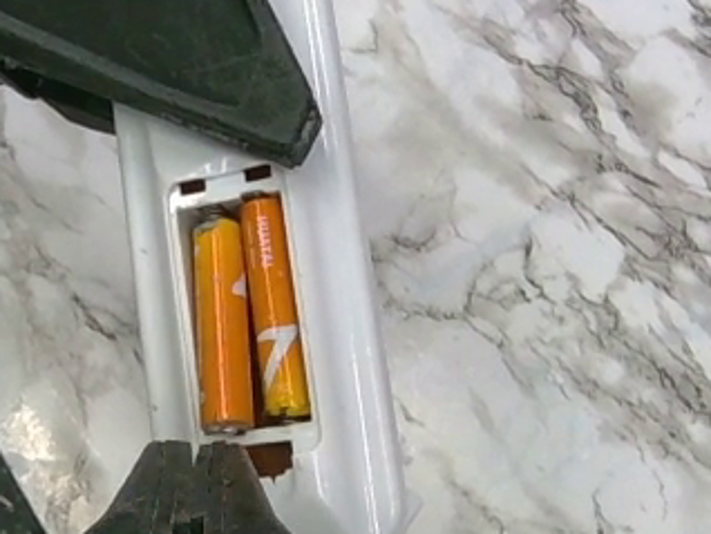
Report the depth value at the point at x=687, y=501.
35.6 cm
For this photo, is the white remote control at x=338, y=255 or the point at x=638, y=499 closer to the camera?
the white remote control at x=338, y=255
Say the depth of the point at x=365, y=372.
16.7 cm
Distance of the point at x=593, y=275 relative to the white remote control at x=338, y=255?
24.2 cm
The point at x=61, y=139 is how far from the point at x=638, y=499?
30.6 cm
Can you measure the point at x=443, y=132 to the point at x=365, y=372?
26.4 cm
